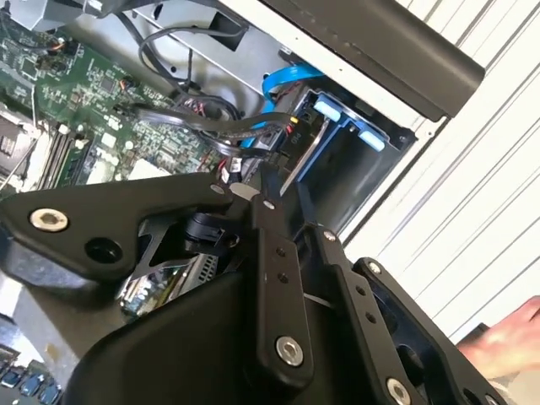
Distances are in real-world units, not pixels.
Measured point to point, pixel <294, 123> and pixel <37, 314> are 167 millimetres apart.
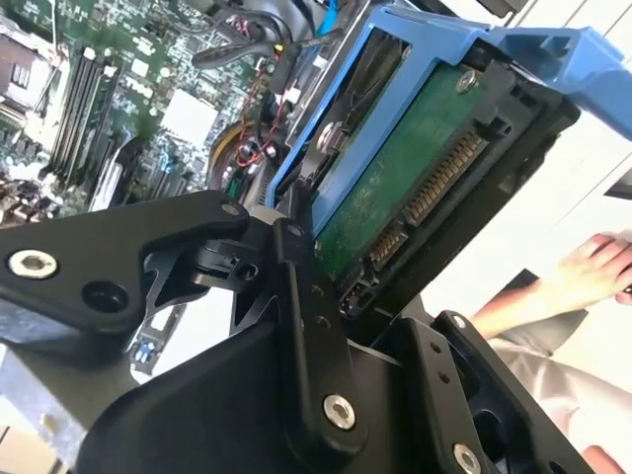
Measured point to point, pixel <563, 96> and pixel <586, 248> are 635 millimetres apart.
